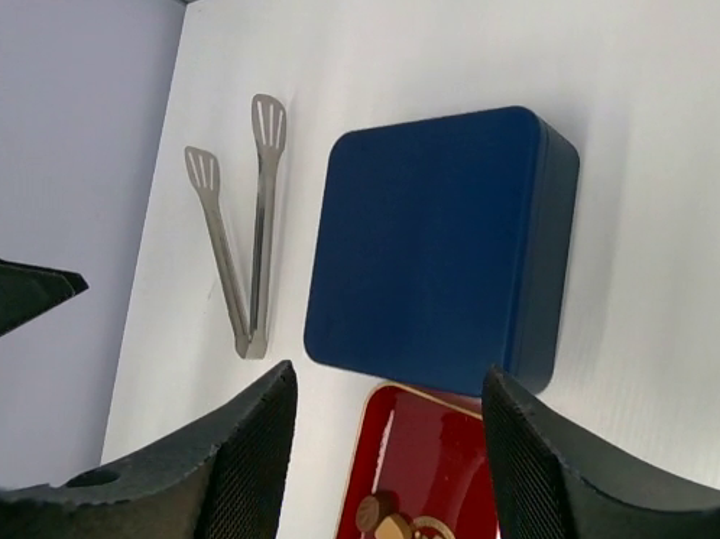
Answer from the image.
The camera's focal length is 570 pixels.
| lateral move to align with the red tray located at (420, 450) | Right 2 cm |
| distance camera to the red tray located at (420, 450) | 44 cm |
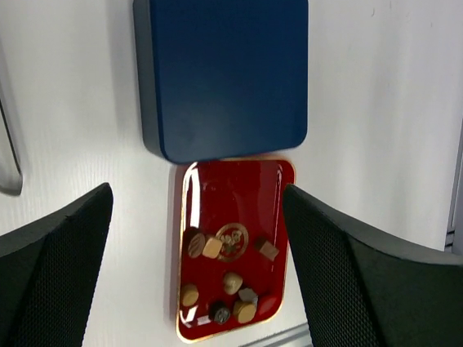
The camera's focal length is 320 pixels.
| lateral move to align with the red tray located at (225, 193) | Right 3 cm |
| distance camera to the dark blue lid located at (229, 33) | 32 cm |
